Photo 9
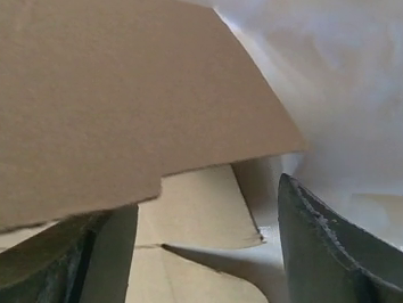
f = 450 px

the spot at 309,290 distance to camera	104 millimeters
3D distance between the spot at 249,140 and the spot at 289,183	27 millimeters
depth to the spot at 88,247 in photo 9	92 millimeters
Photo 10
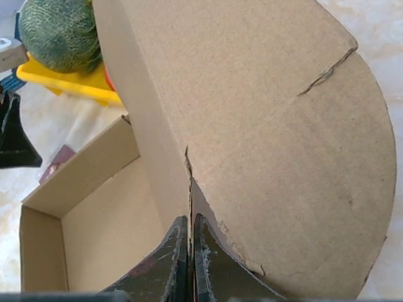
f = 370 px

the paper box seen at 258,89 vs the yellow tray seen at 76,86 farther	the yellow tray
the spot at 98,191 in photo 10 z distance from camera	469 millimeters
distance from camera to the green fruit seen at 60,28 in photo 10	519 millimeters
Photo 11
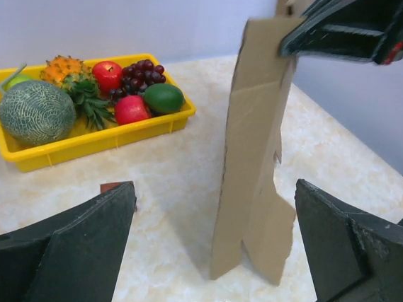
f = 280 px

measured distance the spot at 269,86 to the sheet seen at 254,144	64 millimeters
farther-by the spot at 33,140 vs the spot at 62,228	399 millimeters
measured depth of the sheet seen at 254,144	281 millimeters
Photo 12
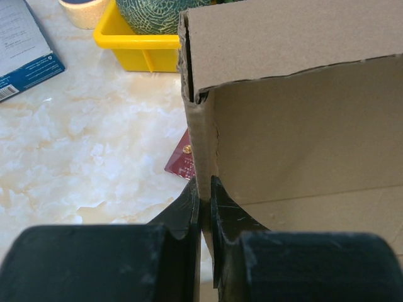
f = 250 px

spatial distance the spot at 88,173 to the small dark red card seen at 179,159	105 millimeters
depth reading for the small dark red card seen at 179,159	265 millimeters
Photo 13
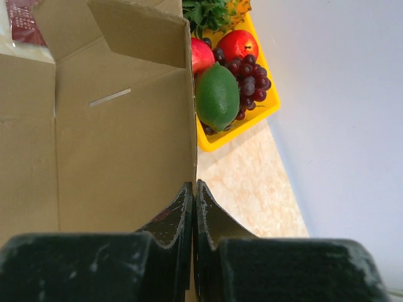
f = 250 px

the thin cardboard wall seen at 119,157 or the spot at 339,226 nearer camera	the thin cardboard wall seen at 119,157
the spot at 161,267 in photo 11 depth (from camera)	441 millimeters
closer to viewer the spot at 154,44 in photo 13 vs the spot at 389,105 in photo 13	the spot at 154,44 in photo 13
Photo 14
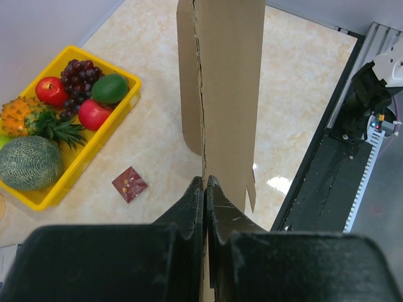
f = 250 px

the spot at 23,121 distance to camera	534 millimeters
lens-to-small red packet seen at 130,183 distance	572 millimeters
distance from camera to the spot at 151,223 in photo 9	202 millimeters
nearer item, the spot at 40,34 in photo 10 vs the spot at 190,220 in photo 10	the spot at 190,220 in photo 10
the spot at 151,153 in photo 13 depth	200 millimeters
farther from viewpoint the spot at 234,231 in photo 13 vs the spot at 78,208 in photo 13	the spot at 78,208 in photo 13
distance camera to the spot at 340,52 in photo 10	137 millimeters
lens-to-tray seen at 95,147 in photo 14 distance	577 millimeters
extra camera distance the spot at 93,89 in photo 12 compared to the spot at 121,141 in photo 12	46 millimeters
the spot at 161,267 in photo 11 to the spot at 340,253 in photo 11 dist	396 millimeters
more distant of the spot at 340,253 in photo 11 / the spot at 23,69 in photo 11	the spot at 23,69 in photo 11
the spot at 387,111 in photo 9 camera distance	125 millimeters
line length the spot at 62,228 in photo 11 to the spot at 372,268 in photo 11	90 millimeters
